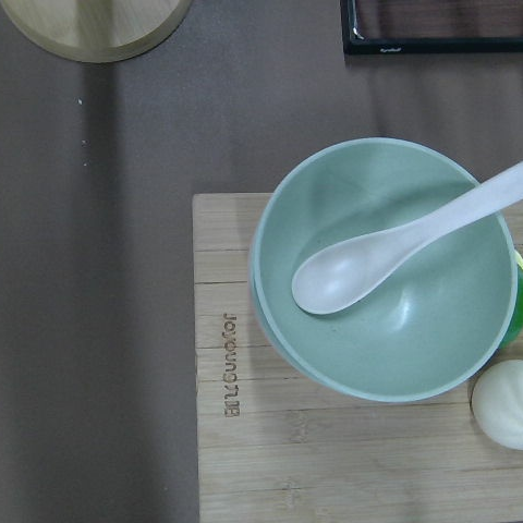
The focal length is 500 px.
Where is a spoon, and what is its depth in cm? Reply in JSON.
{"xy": [350, 267], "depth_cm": 29.1}
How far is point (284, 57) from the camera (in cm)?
38.2
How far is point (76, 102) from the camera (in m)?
0.366
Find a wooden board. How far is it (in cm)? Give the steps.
Location: (76, 29)
Edge pixels: (21, 31), (172, 31)
Size in the image = 172 - 21 = 151 px
Actual size ~ 10.8 cm
Distance = focal length * actual size / size in the image = 500 * 10.8 / 151 = 35.8 cm
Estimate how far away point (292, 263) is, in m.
0.296
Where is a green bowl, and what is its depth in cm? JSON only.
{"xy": [425, 331], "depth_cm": 28.7}
